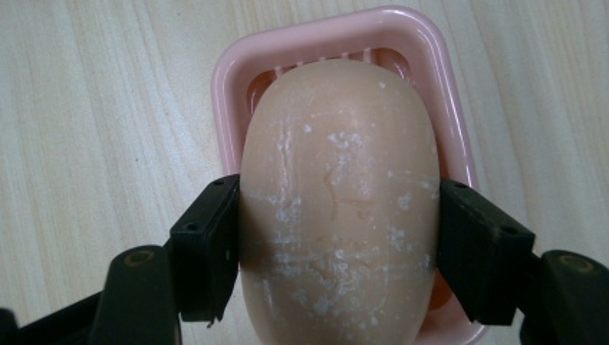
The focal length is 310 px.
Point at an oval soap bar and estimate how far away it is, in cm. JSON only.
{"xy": [339, 214], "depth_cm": 7.0}
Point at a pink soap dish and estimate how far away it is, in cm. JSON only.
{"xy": [385, 36], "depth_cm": 11.0}
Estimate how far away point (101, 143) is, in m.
0.147
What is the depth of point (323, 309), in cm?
7.0
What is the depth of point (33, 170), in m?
0.148
